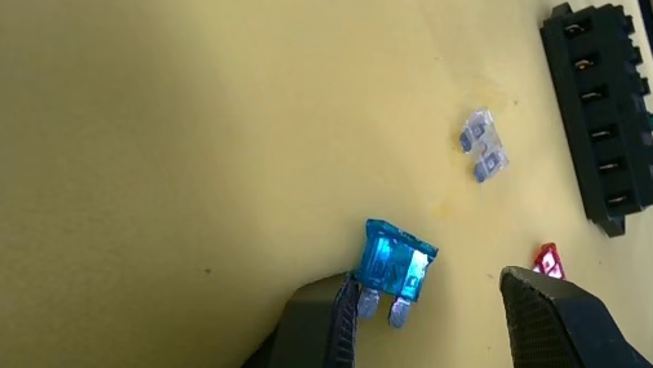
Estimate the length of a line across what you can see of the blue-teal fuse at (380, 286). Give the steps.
True size ≈ 1.9 cm
Opposite edges: (368, 316), (404, 232)
Apparent size = sqrt((404 - 368)^2 + (316 - 232)^2) = 91 px
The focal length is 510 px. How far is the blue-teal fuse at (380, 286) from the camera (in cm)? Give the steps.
Depth = focal length * true size / apparent size = 510 * 1.9 / 91 = 10.6 cm
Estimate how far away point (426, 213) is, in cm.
12.4
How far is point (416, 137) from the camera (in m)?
0.13
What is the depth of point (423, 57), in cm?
14.1
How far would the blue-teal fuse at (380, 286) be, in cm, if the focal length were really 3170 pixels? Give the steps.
Depth = focal length * true size / apparent size = 3170 * 1.9 / 91 = 66.2 cm
